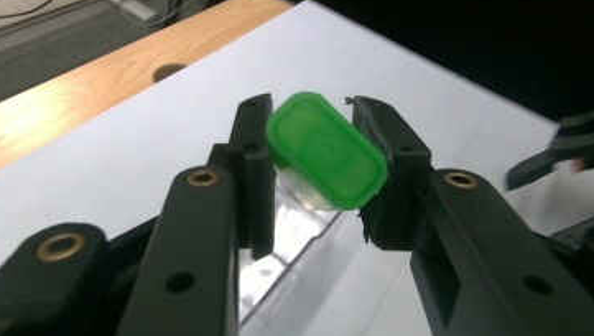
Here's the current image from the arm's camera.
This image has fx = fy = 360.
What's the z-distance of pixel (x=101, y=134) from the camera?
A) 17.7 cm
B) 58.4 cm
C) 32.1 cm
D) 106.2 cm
C)
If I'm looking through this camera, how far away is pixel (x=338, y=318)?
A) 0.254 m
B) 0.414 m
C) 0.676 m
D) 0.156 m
A)
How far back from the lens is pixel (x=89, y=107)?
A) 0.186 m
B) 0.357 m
B)
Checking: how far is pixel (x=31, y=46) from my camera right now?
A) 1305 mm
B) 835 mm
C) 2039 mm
A)
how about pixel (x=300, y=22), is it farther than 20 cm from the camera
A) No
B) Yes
B)
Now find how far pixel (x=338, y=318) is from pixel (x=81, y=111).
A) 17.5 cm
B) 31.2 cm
B)
